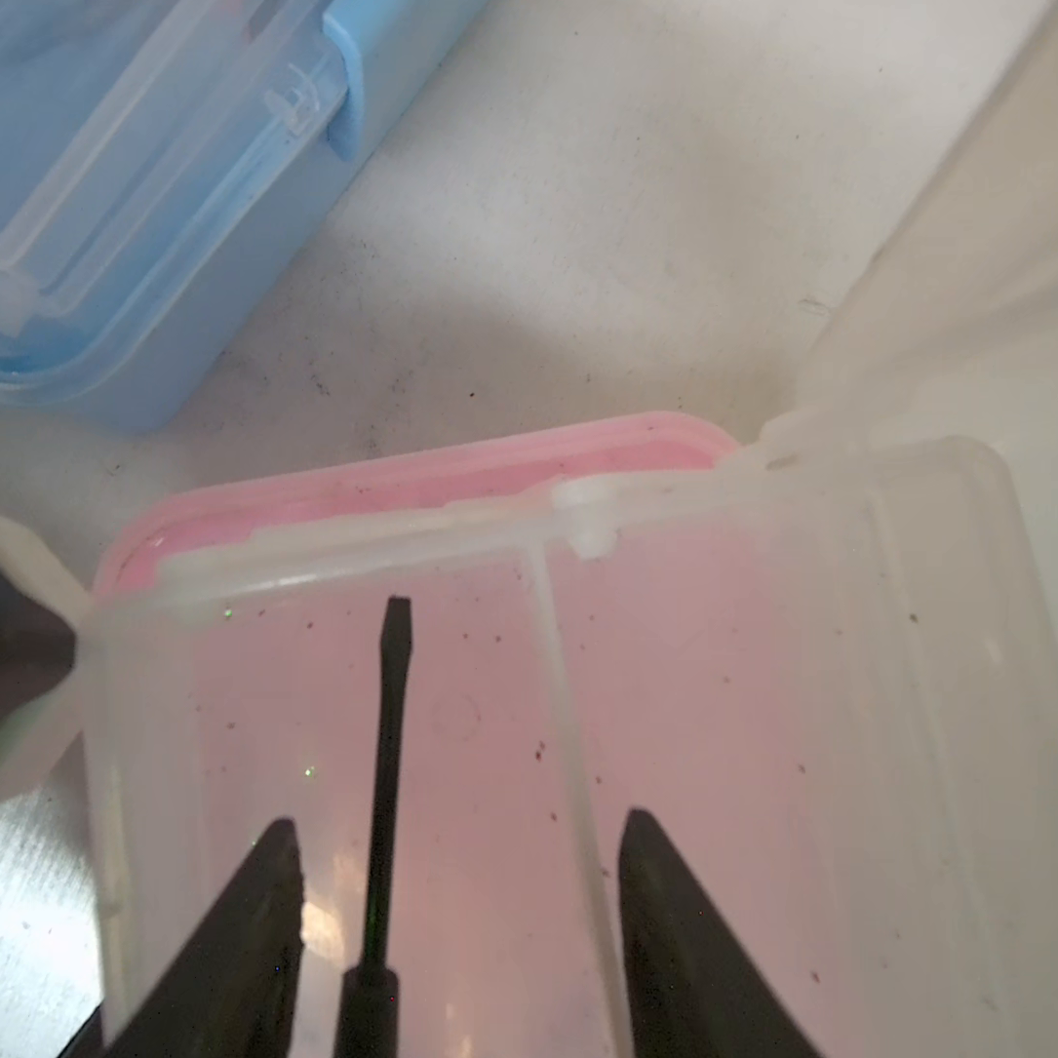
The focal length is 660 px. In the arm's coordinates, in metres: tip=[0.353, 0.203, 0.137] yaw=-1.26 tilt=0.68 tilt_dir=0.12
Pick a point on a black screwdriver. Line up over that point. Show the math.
Black screwdriver: at (372, 986)
Where the gripper would land: (379, 737)
Error right in the image: about -0.010 m
Error up in the image: about -0.011 m
Image right, in the arm's axes = (cos(yaw), sin(yaw)) = (cos(-1.26), sin(-1.26)) = (0.306, -0.952)
Image up, in the arm's axes = (-sin(yaw), cos(yaw)) = (0.952, 0.306)
Move = error right * image right + error up * image up = -0.010 * (0.306, -0.952) + (-0.011) * (0.952, 0.306) = (-0.014, 0.006) m
Goal = tip + move = (0.353, 0.203) + (-0.014, 0.006) = (0.339, 0.209) m
Distance to move = sqrt((-0.014)^2 + 0.006^2) = 0.015 m
Lined up to begin with (within 0.02 m)? 0.015 < 0.02, so yes
